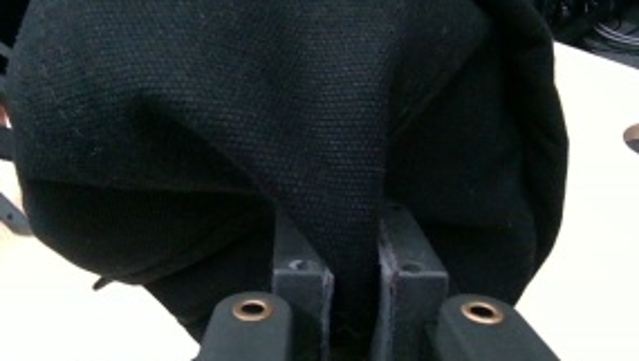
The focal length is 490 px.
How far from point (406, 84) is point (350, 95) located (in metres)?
0.015

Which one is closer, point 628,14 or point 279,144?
point 279,144

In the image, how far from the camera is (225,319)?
0.220ft

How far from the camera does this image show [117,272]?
122mm

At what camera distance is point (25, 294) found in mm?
365

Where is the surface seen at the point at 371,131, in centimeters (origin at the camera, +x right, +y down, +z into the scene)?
(0.8, -0.8, 7.8)

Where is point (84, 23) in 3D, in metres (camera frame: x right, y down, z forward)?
(-0.038, -0.025, 0.076)

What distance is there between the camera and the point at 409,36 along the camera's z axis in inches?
3.25

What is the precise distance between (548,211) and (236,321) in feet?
0.355

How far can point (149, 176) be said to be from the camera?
8.6 centimetres

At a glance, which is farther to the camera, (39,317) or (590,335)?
(39,317)

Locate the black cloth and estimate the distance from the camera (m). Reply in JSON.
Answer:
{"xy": [285, 104], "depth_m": 0.077}

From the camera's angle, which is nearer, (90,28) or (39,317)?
(90,28)

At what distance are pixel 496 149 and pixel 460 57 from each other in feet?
0.126

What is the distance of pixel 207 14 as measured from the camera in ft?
0.245

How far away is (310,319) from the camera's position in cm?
7.8

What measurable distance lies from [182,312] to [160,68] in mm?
86

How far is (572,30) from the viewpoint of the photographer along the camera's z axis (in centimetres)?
156.9
